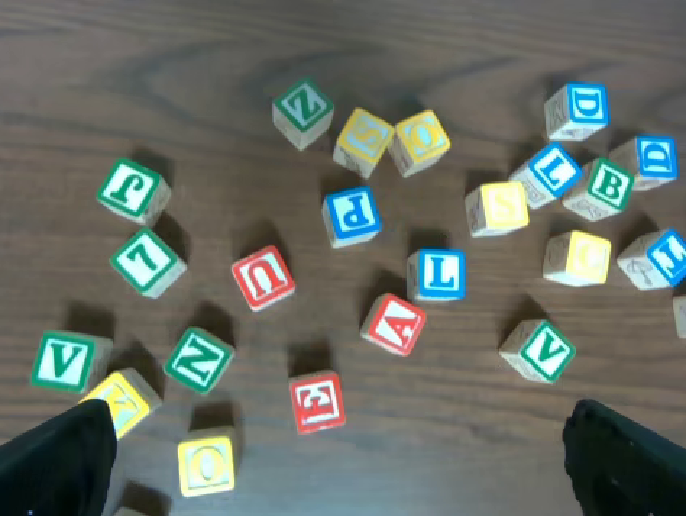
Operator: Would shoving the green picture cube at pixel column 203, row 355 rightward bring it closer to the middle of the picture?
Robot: Yes.
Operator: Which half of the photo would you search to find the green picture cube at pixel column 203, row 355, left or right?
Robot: Left.
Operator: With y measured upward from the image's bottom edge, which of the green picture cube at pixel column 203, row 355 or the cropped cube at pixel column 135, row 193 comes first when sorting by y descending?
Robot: The cropped cube.
